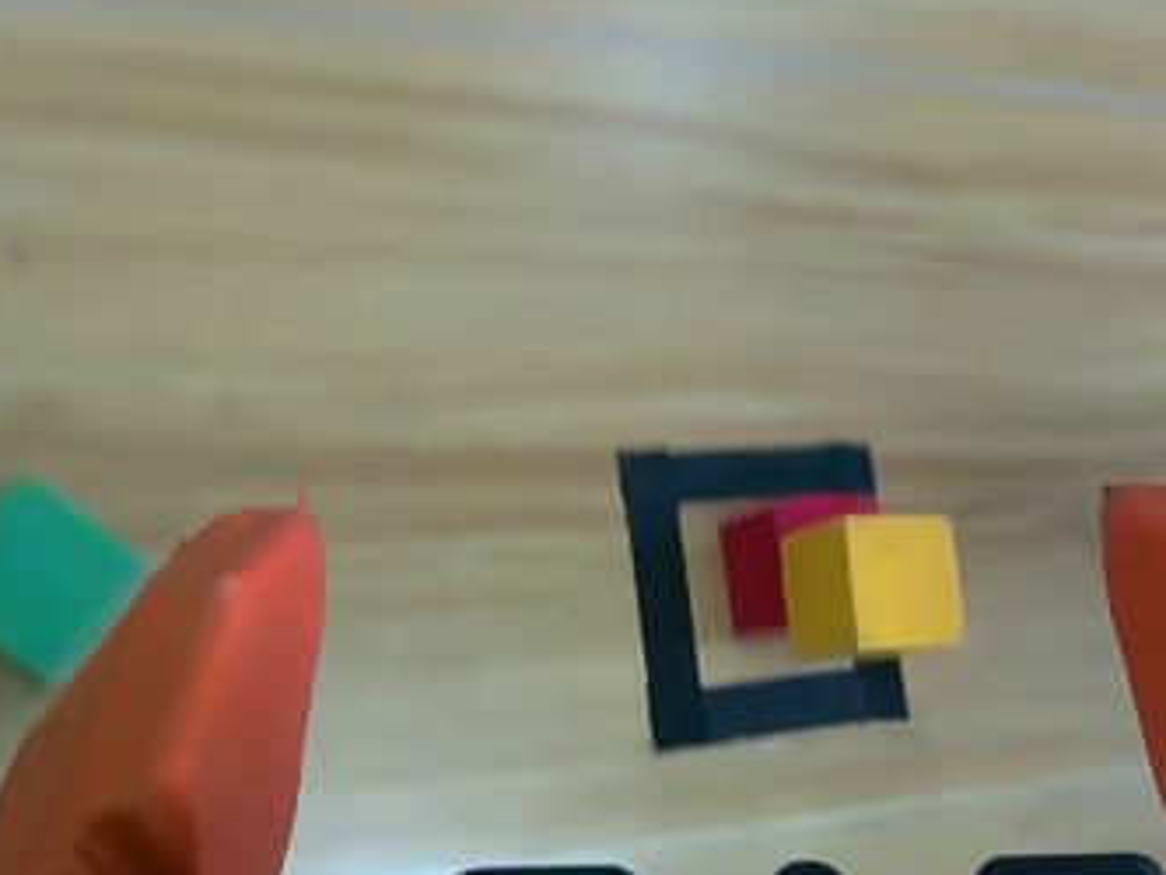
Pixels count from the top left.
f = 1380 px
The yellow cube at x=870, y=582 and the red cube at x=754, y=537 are 63 mm apart.
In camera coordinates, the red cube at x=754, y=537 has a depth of 466 mm.
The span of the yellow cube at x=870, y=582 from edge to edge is 53 mm.
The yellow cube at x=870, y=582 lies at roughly 412 mm from the camera.
